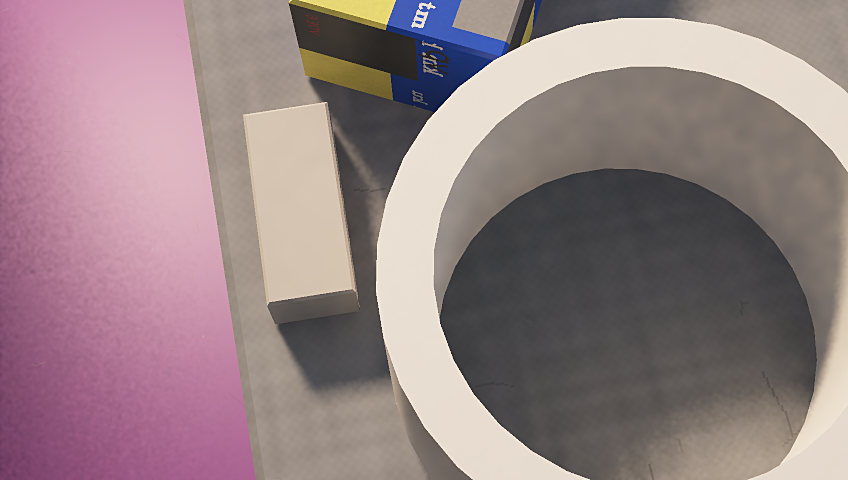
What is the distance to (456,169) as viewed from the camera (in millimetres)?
247

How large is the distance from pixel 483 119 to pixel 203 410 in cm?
93.9

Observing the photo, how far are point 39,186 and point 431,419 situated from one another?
1.049m

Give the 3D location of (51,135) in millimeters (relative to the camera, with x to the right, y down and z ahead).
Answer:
(-326, -91, 1240)

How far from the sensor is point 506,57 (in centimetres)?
25.3

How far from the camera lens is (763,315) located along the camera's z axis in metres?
0.286

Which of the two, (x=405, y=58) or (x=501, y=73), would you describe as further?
(x=405, y=58)

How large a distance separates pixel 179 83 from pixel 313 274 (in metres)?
1.006

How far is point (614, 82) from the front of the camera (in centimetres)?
25.8

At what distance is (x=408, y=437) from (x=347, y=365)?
0.020m

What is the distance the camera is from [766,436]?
0.912 feet

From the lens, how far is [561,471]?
0.229m

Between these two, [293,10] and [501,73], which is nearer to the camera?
[501,73]

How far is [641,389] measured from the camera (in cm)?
28.2

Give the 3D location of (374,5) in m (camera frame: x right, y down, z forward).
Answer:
(-0.010, -0.045, 0.274)

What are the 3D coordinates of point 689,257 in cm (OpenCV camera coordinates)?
(5.4, 0.4, 29.1)

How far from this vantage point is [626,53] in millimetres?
253

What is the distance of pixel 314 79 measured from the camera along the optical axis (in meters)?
0.306

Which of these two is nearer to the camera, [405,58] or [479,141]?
[479,141]

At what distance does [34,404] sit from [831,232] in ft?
3.248

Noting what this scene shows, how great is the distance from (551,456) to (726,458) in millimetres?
34
